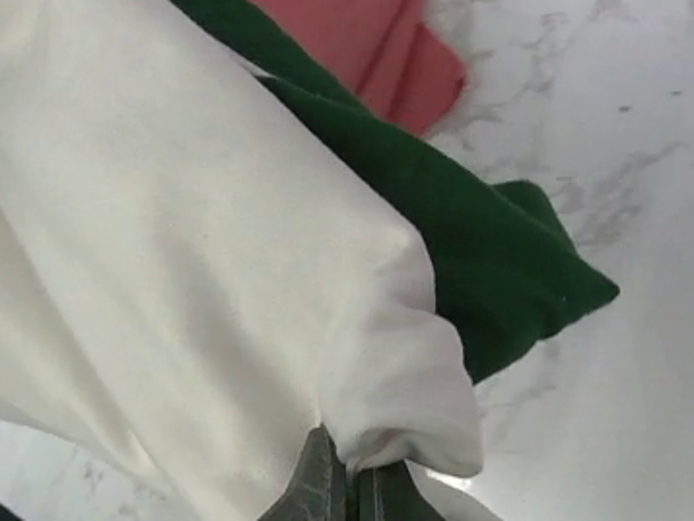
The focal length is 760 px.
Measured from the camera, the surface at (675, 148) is 0.340 metres away.
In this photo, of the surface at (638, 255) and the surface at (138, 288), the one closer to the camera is the surface at (138, 288).
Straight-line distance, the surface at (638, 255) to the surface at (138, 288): 0.249 metres.
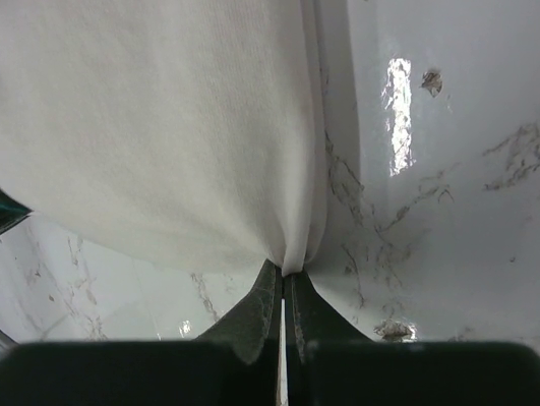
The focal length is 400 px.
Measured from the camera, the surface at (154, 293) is 0.235 metres away.
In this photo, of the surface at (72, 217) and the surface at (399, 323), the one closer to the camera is the surface at (399, 323).
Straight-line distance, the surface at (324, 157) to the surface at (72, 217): 0.122 metres.
